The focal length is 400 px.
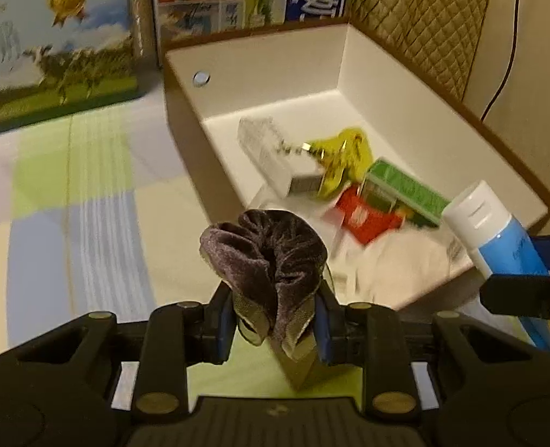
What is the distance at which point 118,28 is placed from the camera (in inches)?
16.32

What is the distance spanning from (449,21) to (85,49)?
26.69 inches

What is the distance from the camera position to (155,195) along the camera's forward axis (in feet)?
1.343

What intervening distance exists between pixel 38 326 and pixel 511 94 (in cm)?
93.4

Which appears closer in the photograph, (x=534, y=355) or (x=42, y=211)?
(x=534, y=355)

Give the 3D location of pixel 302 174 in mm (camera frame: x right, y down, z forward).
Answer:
(25, -45, 365)

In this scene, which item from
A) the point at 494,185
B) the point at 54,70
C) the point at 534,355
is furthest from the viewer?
the point at 54,70

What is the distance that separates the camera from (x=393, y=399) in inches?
2.52

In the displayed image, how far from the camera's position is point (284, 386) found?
30.2cm

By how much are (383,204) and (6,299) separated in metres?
0.372

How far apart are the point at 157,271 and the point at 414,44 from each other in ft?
2.122

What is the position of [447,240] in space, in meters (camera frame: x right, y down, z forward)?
(0.151, 0.017, 0.334)

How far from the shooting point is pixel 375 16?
0.620m

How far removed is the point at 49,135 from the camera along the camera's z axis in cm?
45.1

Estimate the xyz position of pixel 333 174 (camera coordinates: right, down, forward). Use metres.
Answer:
(0.061, -0.050, 0.415)

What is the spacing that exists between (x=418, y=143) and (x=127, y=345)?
0.409 metres

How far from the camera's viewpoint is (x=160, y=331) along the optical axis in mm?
89

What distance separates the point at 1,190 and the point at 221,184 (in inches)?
11.62

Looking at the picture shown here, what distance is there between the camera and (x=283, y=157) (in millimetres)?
382

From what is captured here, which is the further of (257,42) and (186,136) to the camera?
(257,42)

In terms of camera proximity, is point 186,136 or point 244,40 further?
point 244,40

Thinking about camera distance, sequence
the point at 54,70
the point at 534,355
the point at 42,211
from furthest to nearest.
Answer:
1. the point at 54,70
2. the point at 42,211
3. the point at 534,355

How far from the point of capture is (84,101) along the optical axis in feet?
1.544
